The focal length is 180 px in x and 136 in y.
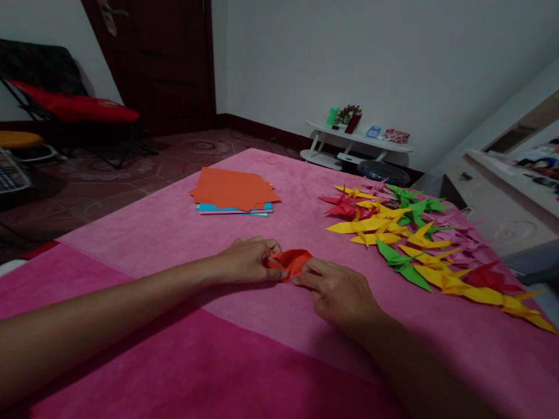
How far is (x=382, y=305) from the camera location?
27.1cm

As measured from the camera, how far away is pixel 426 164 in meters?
1.676

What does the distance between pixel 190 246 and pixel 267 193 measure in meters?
0.233

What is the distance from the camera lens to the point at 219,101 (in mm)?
2181

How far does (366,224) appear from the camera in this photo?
0.385 metres

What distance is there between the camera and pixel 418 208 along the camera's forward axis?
46.4 cm

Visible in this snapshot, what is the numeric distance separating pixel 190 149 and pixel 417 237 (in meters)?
2.145

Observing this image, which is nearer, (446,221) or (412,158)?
(446,221)

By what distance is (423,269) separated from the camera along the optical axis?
1.054 feet

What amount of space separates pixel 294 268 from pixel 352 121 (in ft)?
5.748

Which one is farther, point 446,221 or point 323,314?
point 446,221

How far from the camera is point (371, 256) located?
0.350 metres

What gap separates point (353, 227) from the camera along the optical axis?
390 mm

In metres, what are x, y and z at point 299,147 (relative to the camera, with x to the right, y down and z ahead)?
(0.273, -1.138, 2.438)

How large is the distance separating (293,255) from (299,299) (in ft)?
0.264

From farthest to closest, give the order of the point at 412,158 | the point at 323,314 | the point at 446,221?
the point at 412,158 > the point at 446,221 > the point at 323,314

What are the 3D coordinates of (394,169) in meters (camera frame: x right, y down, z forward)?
(0.761, -0.349, 1.149)

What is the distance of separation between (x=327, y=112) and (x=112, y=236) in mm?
2125

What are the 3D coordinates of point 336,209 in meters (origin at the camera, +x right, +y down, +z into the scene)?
(0.138, 0.001, 0.427)

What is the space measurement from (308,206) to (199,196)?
0.847ft

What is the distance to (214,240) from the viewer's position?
319 millimetres

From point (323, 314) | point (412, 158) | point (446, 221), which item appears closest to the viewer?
point (323, 314)
